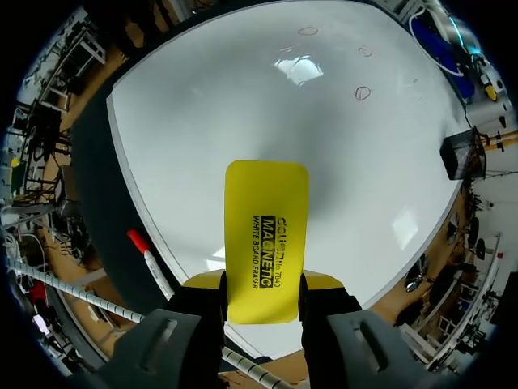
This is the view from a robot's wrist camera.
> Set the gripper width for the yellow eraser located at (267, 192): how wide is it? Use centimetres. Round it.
4 centimetres.
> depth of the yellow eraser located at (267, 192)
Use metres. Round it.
0.09 metres.
